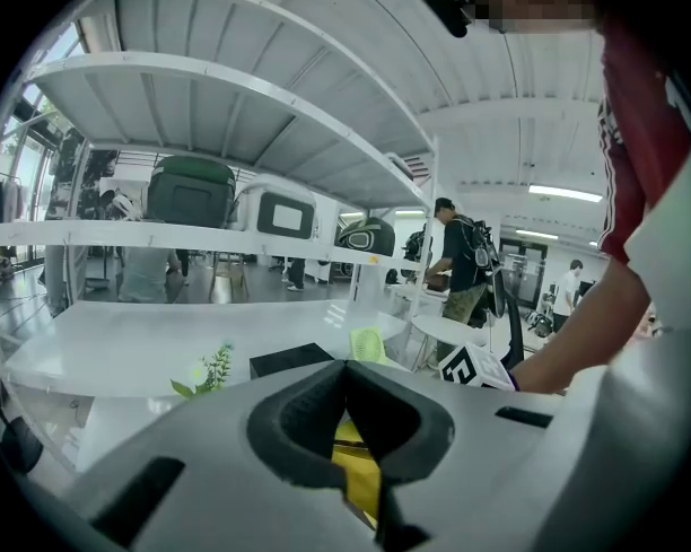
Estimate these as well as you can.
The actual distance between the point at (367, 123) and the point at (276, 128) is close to 70 centimeters.
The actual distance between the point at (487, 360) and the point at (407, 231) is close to 509 centimeters.
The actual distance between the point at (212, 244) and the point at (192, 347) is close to 42 centimeters.
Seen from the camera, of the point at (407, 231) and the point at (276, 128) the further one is the point at (407, 231).
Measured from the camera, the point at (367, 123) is 86 centimeters away.
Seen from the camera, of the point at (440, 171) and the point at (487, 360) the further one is the point at (440, 171).
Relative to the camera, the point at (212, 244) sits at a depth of 31 centimeters.
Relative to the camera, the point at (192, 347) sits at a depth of 44 centimeters.
